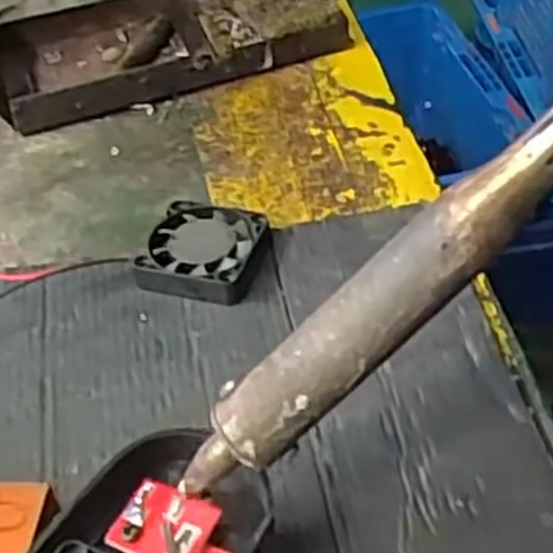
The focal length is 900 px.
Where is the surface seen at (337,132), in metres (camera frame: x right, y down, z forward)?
(0.027, -0.063, 0.390)

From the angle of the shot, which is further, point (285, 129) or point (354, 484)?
point (285, 129)

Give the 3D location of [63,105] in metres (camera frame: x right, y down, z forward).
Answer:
(-0.094, -0.076, 0.402)

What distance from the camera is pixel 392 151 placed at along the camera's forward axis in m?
0.376

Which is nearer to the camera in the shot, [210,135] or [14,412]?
[14,412]

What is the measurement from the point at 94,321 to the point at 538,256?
827 millimetres

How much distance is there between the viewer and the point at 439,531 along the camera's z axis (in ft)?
0.833

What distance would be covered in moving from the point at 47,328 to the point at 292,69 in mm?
177

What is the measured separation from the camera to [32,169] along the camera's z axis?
39.0 cm

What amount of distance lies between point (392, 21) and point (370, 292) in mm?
1117

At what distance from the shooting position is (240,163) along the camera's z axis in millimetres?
382

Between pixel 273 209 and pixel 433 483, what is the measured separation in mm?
139

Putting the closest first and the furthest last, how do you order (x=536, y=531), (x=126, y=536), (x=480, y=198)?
(x=480, y=198)
(x=126, y=536)
(x=536, y=531)

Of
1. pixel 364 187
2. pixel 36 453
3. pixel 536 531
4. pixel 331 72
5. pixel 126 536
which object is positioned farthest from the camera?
pixel 331 72

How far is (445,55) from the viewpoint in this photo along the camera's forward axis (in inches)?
50.63

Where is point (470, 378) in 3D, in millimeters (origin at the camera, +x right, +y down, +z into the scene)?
(62, 33, 288)

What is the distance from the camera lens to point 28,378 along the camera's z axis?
1.007ft

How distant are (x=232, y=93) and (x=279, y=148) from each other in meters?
0.047

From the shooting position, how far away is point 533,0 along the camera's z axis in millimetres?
1089

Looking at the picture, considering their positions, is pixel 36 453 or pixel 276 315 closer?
pixel 36 453

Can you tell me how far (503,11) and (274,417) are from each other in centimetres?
112.8

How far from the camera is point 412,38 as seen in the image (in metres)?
1.271

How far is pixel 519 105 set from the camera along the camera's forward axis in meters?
1.083
